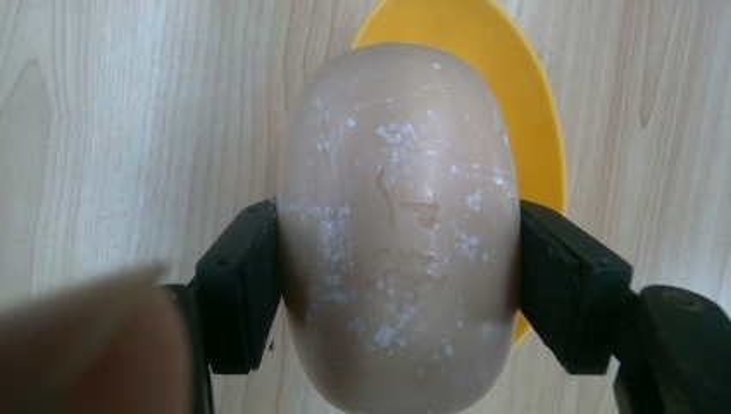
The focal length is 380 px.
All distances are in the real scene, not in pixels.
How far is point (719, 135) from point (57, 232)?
0.314 metres

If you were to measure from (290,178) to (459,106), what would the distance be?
1.55 inches

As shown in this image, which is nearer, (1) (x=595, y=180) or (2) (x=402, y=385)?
(2) (x=402, y=385)

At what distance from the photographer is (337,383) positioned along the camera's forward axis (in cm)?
7.9

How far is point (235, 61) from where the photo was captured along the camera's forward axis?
167mm

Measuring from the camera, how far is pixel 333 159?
2.99 inches

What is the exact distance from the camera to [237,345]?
67 millimetres

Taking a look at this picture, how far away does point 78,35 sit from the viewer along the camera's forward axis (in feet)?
0.540

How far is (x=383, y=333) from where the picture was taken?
0.242 ft

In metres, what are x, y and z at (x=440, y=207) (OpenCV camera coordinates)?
(0.015, 0.000, 0.073)

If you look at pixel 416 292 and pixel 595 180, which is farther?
pixel 595 180

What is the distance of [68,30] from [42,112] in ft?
0.126

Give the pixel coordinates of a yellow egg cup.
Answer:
(518, 95)

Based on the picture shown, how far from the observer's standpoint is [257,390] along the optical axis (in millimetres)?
177

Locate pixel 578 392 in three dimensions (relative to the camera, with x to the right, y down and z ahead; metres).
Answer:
(0.107, 0.093, 0.186)

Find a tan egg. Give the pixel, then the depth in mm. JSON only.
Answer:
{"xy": [397, 233], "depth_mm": 72}

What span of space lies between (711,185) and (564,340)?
174 millimetres

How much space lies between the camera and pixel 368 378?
75mm
